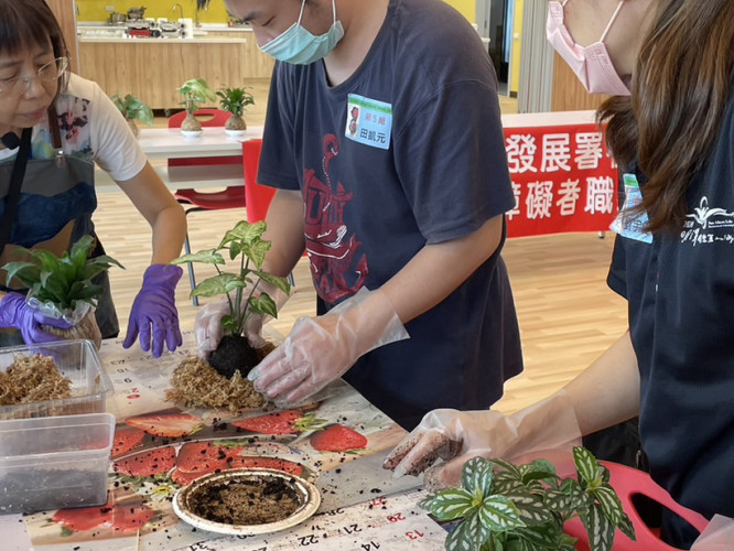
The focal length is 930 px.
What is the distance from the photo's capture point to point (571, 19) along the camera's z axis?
1041 mm

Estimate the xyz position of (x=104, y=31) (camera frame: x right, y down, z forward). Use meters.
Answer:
(-2.76, -2.56, 9.85)

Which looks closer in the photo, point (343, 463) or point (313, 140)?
point (343, 463)

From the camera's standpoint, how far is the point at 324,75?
1.72 m

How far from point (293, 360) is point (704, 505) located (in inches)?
27.4

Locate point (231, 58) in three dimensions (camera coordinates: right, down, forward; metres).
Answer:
(-1.45, -2.34, 10.09)

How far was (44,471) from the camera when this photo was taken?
46.5 inches

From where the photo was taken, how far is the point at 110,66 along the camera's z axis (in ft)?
31.5

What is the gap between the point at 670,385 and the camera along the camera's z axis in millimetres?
1034

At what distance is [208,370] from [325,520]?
1.62ft

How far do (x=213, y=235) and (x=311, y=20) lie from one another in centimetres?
413

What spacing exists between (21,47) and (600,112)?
40.1 inches

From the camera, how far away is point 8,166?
1.77 m

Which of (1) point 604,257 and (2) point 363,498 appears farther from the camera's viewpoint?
(1) point 604,257

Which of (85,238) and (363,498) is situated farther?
(85,238)

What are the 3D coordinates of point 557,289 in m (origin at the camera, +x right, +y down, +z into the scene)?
(0.96, 0.07, 4.64)

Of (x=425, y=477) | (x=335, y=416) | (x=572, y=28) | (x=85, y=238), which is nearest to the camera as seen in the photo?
(x=572, y=28)

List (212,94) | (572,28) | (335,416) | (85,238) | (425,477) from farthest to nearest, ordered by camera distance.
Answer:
1. (212,94)
2. (85,238)
3. (335,416)
4. (425,477)
5. (572,28)

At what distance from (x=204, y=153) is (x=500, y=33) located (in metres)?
8.64

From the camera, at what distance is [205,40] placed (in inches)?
393

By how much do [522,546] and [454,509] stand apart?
7 centimetres

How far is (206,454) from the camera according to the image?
135cm

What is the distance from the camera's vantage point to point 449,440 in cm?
126
